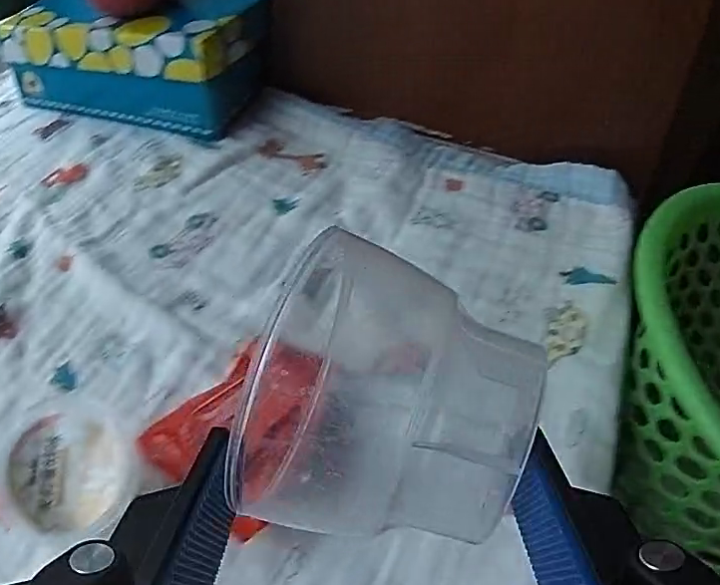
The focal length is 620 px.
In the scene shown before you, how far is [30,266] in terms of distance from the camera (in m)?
0.342

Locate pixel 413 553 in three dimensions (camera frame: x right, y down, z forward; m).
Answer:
(0.021, 0.105, 0.231)

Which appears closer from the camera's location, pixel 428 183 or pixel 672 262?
pixel 672 262

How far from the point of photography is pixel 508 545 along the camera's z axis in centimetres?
23.0

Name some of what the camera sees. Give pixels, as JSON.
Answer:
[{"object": "clear plastic cup", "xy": [393, 395]}]

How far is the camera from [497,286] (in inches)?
13.21

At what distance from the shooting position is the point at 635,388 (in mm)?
302

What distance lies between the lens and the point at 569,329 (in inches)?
12.30

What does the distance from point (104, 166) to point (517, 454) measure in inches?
15.32

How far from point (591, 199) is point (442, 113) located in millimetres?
126

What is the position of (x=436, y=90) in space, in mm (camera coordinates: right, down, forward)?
(54, -145, 421)

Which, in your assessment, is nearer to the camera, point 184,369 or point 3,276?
point 184,369

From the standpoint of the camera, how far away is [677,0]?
0.308 m

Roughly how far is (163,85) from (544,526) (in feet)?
1.324

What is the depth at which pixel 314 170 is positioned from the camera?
1.354 ft

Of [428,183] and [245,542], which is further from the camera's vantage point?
[428,183]

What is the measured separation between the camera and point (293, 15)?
422 mm

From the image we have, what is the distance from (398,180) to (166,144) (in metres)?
0.177
